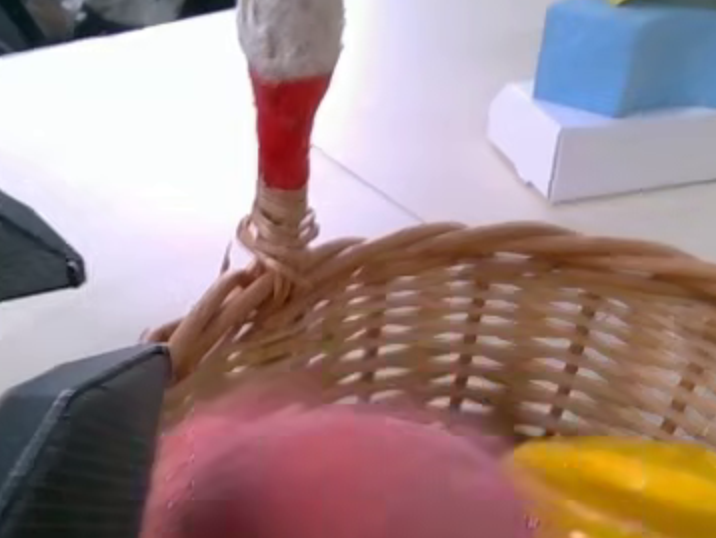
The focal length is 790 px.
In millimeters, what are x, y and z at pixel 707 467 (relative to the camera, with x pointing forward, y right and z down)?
(174, 79, 45)

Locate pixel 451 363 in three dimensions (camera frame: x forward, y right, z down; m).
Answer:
(0.233, 0.028, 0.028)

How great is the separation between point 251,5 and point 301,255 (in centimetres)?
5.7

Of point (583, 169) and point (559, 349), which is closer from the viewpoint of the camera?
point (559, 349)

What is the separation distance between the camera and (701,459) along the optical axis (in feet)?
0.584

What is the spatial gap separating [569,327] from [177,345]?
0.394 ft

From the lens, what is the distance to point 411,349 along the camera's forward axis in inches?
8.90

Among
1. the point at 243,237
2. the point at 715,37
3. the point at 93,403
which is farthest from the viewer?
the point at 715,37

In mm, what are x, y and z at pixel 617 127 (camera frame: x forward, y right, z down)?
(411, 133, -73)

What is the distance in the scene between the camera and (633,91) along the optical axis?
1.344ft

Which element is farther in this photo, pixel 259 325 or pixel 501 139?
pixel 501 139

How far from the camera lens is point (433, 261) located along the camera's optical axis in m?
0.216

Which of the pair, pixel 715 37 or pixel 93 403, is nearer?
pixel 93 403

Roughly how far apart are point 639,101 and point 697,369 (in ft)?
0.756

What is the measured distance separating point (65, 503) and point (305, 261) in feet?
0.409

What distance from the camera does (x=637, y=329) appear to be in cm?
22.7

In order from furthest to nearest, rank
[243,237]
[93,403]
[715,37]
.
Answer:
[715,37], [243,237], [93,403]

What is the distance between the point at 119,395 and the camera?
0.271 ft

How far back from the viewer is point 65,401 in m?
0.072

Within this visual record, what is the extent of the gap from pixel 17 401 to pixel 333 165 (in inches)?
15.16

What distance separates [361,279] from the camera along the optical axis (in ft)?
0.680

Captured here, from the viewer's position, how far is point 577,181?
1.369 ft
